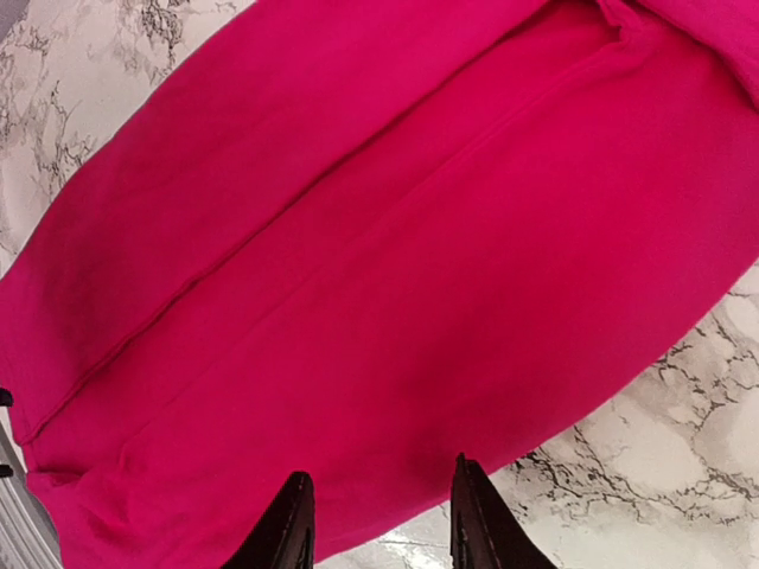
the red cloth at pixel 391,236 up/down from approach axis (gripper frame) (inches): 1.6 up
TCP to the red cloth at pixel 391,236 along tool axis (inches): 2.8
the red cloth at pixel 391,236 left/right from fingers (inches): 0.3 right
